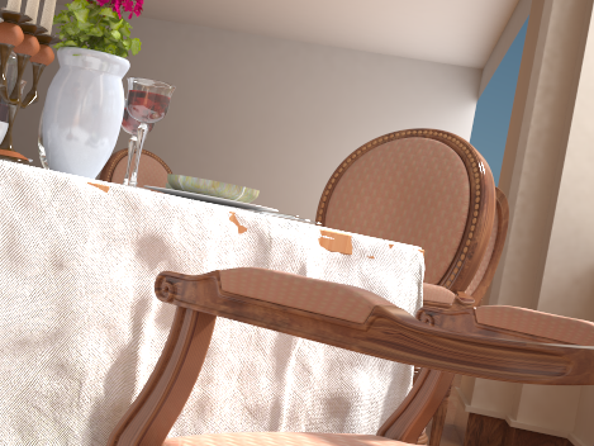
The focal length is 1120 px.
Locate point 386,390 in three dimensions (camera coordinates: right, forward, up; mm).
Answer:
(125, 1601, -236)

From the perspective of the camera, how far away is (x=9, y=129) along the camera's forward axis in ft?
4.39

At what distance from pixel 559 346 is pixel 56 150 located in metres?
0.83

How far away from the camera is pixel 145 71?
19.2 meters

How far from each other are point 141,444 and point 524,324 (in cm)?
52

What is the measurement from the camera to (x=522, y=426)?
417 cm

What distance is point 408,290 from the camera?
1599 mm

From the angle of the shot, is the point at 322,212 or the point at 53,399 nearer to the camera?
the point at 53,399

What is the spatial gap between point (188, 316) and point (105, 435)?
212 mm

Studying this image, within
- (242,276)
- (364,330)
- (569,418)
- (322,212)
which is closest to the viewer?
(364,330)

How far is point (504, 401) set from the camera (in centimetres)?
438

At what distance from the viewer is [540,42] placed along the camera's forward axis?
4.43m

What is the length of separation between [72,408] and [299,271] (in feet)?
1.23

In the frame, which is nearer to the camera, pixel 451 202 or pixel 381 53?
pixel 451 202

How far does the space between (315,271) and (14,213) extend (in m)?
0.49

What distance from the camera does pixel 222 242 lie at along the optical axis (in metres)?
1.29

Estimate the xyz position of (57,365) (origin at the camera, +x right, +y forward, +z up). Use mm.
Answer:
(-242, 1118, -144)

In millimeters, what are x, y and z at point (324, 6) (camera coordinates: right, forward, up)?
(384, 15973, 3049)

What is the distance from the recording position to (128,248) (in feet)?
3.88

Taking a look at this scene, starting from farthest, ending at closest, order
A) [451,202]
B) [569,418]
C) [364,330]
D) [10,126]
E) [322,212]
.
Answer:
[569,418] > [322,212] > [451,202] > [10,126] > [364,330]

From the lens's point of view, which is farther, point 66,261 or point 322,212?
point 322,212

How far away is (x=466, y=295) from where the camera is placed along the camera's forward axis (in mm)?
2137

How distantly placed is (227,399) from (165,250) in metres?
0.22
